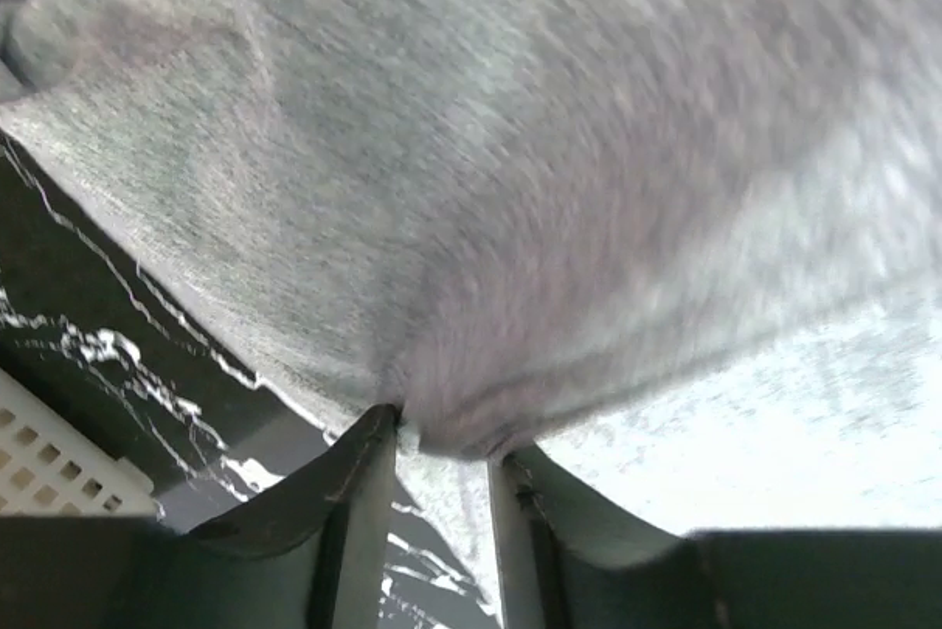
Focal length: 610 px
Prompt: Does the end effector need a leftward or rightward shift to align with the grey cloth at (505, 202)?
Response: Right

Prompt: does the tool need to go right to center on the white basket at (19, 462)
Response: No

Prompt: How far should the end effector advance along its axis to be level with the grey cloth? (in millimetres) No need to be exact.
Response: 26 mm

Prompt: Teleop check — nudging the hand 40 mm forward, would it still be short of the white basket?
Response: No

